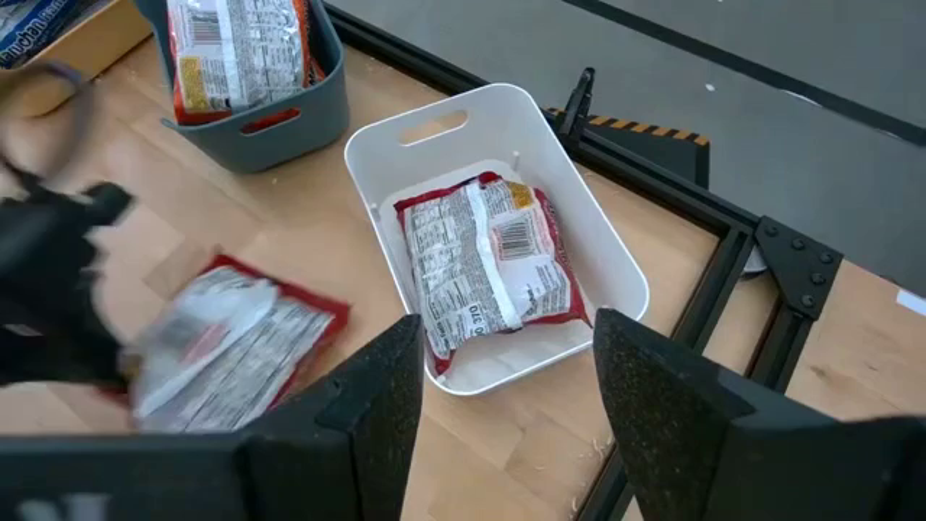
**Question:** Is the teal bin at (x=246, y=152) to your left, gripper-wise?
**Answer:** yes

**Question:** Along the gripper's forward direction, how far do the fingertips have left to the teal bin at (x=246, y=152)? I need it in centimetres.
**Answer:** 28.5 centimetres

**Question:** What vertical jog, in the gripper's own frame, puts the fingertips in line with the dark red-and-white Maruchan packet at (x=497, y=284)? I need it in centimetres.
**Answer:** down by 6.9 centimetres

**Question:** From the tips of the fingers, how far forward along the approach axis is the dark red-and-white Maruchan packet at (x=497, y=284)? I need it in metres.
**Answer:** 0.188 metres

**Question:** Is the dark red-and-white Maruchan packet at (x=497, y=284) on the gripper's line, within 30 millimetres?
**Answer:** no

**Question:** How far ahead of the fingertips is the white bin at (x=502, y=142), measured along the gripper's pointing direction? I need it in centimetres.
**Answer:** 30.0 centimetres

